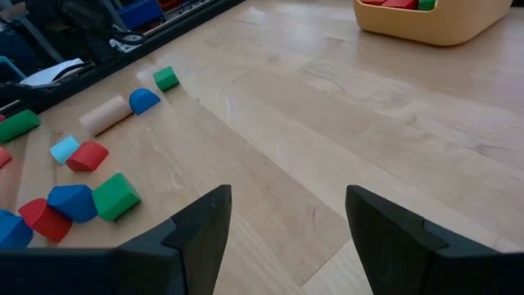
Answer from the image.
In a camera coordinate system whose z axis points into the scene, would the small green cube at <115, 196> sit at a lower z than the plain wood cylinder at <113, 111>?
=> yes
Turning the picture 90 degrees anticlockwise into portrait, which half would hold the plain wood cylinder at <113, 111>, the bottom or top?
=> bottom
